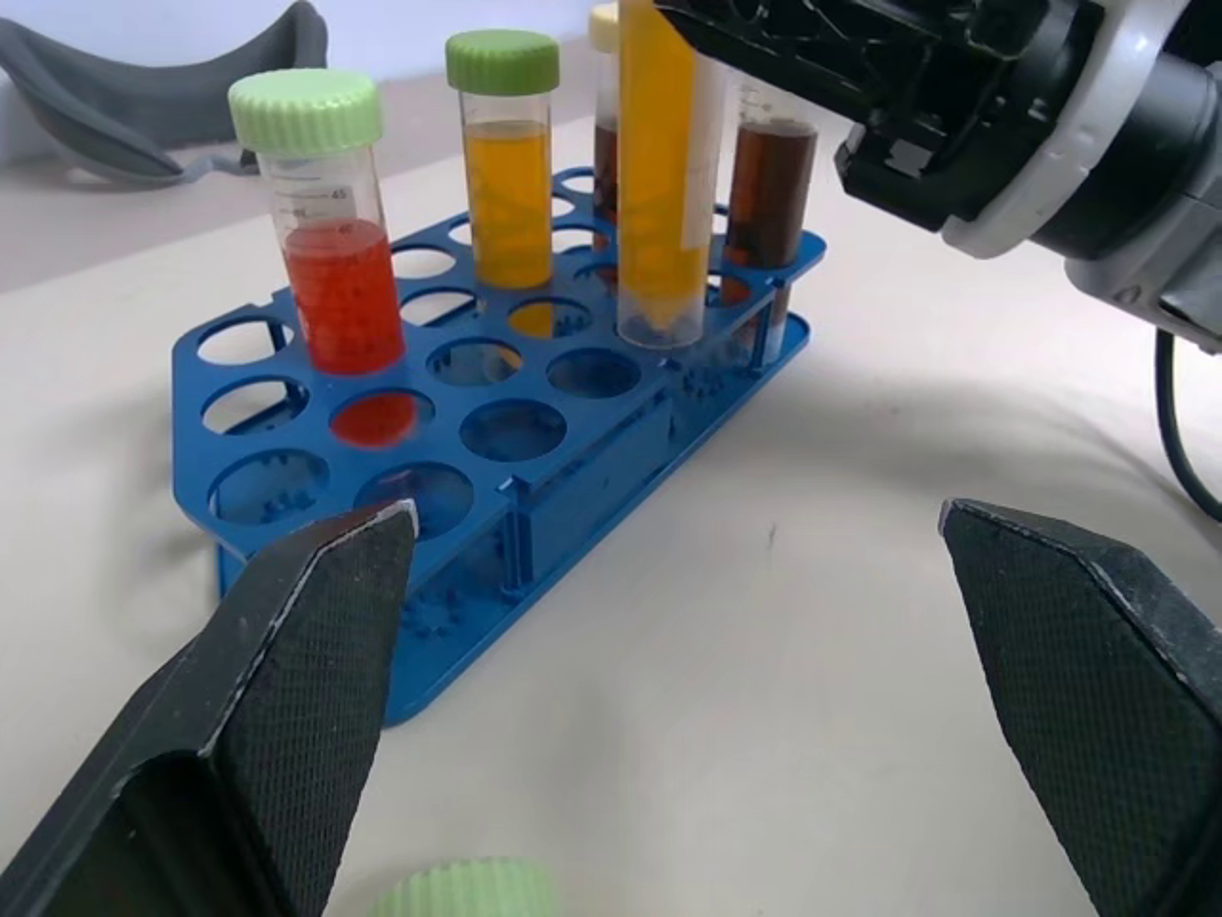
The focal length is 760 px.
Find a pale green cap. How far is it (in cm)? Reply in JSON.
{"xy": [506, 887], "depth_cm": 13.3}
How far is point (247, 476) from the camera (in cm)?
19.6
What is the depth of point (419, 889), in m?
0.134
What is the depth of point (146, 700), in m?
0.061
